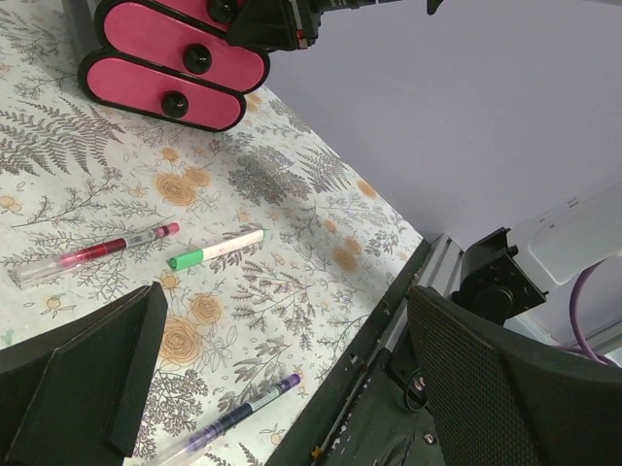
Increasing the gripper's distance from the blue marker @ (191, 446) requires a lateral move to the right.
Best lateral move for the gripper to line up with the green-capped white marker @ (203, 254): left.
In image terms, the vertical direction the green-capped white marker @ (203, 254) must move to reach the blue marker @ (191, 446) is down.
